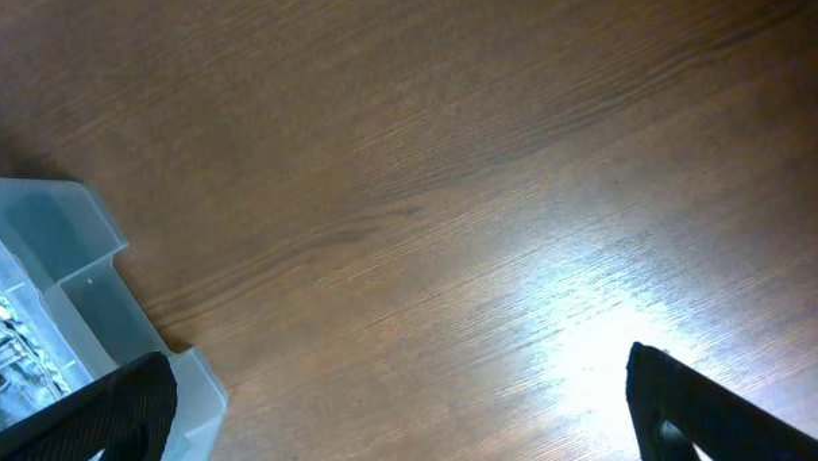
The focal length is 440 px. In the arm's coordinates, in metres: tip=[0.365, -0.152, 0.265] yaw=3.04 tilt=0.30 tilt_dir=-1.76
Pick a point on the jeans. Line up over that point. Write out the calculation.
Jeans: at (10, 384)
Going straight down, the gripper lands at: (374, 215)
Error right in the image ≈ -0.236 m
Error up in the image ≈ -0.099 m
Image right, in the arm's axes = (cos(yaw), sin(yaw)) = (cos(3.04), sin(3.04)) = (-0.995, 0.101)
Image up, in the arm's axes = (-sin(yaw), cos(yaw)) = (-0.101, -0.995)
Move = error right * image right + error up * image up = -0.236 * (-0.995, 0.101) + (-0.099) * (-0.101, -0.995) = (0.245, 0.075) m
Goal = tip + move = (0.365, -0.152) + (0.245, 0.075) = (0.610, -0.077) m
Distance to move = sqrt(0.245^2 + 0.075^2) = 0.256 m
Already lined up (within 0.02 m)? 0.256 >= 0.02, so no
